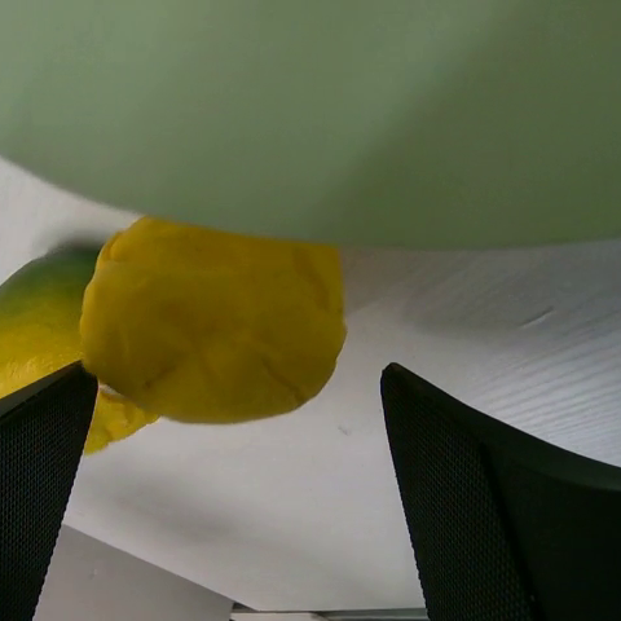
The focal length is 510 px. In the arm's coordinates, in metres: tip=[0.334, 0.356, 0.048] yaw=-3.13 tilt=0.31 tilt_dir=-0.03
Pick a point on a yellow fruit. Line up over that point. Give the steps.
Yellow fruit: at (210, 326)
Spot straight below the gripper: (268, 306)
Error right in the image ≈ -0.002 m
Error up in the image ≈ 0.034 m, after correcting for the viewing angle (in raw pixels, the point is below the landing spot)
Image right, in the arm's axes = (cos(yaw), sin(yaw)) = (cos(-3.13), sin(-3.13)) = (-1.000, -0.012)
Image up, in the arm's axes = (-sin(yaw), cos(yaw)) = (0.012, -1.000)
Move = error right × image right + error up × image up = -0.002 × (-1.000, -0.012) + 0.034 × (0.012, -1.000) = (0.002, -0.034) m
New position = tip + move = (0.334, 0.356) + (0.002, -0.034) = (0.336, 0.322) m
Length of the move = √(0.002² + (-0.034)²) = 0.034 m
Lined up before moving (within 0.02 m)? 0.034 ≥ 0.02, so no
